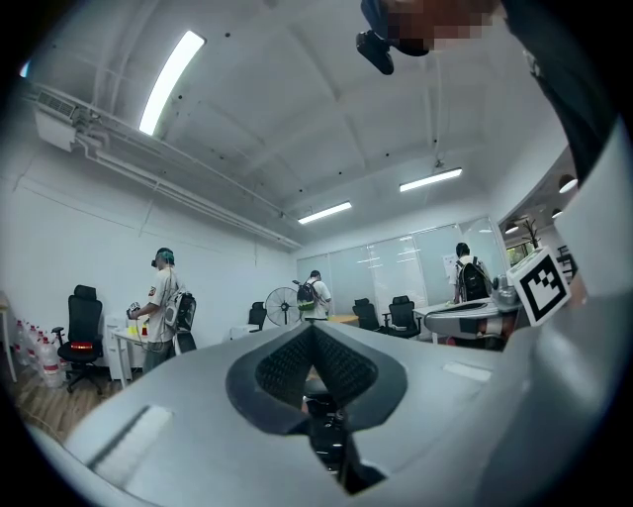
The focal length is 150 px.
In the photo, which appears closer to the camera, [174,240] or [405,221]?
[174,240]

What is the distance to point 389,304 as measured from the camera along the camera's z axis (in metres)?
3.168

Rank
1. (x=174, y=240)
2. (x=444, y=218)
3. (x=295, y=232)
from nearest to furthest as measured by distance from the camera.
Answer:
(x=174, y=240)
(x=444, y=218)
(x=295, y=232)

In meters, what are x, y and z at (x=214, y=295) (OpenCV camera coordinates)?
(-1.923, 0.876, 2.541)

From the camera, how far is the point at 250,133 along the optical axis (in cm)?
212.5

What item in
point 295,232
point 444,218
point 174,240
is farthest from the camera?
point 295,232

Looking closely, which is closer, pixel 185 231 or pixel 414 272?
pixel 185 231

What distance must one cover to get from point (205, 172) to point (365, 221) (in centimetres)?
402.4

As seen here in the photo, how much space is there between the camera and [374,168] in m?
2.899

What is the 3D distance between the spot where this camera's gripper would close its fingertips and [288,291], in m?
3.094

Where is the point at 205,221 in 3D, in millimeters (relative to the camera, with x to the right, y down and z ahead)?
(-2243, -617, 2694)

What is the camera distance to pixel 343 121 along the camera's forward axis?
202.0 centimetres

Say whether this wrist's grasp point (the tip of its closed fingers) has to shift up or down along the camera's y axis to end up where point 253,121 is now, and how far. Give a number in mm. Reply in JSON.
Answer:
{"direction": "up", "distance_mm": 2221}

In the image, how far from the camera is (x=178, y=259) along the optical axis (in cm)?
209.8

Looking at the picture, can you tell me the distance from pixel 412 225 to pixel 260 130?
387.4 centimetres

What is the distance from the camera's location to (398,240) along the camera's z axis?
339.6cm

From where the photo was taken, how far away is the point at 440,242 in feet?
9.279

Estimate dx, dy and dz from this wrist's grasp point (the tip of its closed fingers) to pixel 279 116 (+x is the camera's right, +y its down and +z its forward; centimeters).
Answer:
(-55.5, -227.4, 182.3)

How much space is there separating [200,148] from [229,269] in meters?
2.564

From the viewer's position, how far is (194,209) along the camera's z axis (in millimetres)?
2511

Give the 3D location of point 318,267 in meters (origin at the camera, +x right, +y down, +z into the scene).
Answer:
(0.184, 0.501, 4.347)

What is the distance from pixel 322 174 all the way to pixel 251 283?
3.091m

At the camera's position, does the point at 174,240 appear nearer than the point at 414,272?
Yes

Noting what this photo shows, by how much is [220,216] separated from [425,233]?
456.3 cm

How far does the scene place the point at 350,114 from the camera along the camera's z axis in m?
1.963

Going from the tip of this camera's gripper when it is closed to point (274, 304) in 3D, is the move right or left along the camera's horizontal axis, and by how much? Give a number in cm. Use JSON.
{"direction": "left", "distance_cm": 79.6}

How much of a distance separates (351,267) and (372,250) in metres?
0.714
